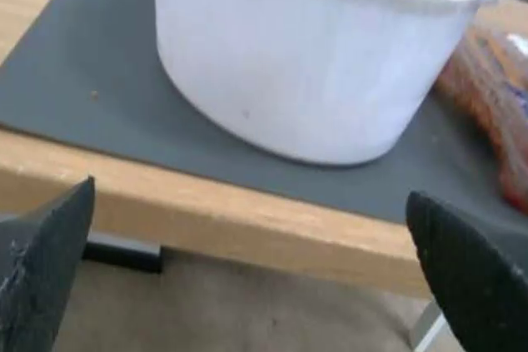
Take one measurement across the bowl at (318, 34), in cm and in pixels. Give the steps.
Physical size ≈ 18.1 cm
Opposite edges: (156, 34), (461, 34)
Apparent size = 461 − 156 = 305 px
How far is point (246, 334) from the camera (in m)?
1.091
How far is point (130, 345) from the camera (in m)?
1.000
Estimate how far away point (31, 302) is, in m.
0.091
